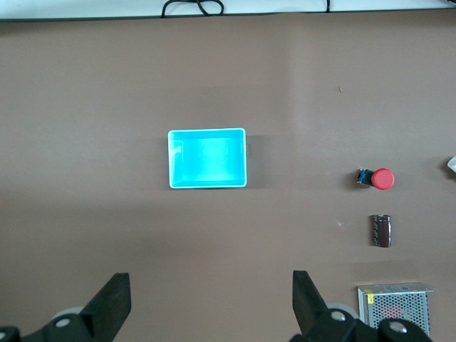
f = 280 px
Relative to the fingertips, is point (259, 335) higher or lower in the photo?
In the photo, point (259, 335) appears lower than the fingertips.

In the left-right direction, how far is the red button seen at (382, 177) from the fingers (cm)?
From here, 27.7 cm right.

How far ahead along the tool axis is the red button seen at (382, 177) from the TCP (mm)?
323 mm.

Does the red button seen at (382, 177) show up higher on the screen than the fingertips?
Yes.

